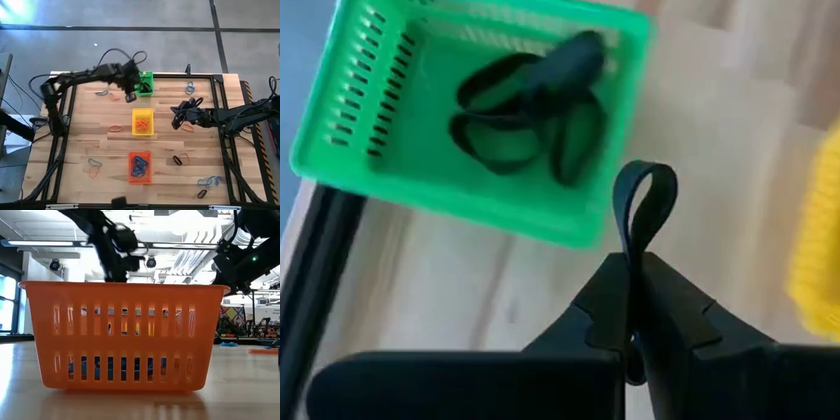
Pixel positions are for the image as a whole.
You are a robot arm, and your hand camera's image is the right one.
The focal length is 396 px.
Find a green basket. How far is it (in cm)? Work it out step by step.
Position in the image: (351, 97)
Edge pixels: (321, 59), (626, 135)
Span in the image = √((626 - 321)² + (135 - 59)²) = 314 px
Physical span ≈ 14.9 cm
Depth = focal length × physical span / span in the image = 396 × 14.9 / 314 = 18.8 cm
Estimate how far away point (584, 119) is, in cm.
23.1
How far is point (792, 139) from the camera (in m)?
0.227
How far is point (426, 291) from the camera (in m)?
0.234
